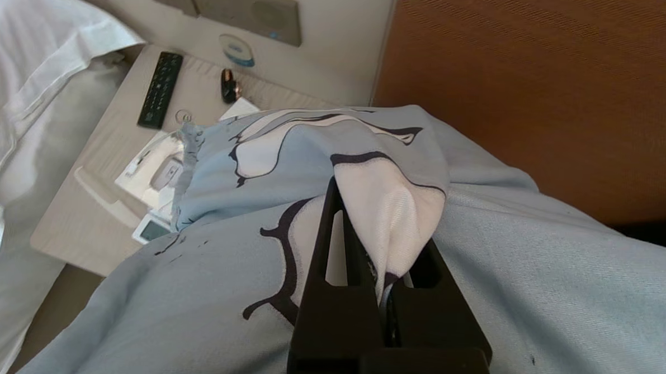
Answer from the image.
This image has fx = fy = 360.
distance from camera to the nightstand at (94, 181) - 0.687 meters
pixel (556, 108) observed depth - 0.436 meters
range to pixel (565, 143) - 0.489 meters
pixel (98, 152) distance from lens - 0.704 meters
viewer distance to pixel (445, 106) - 0.523 meters
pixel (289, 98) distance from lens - 0.764 meters
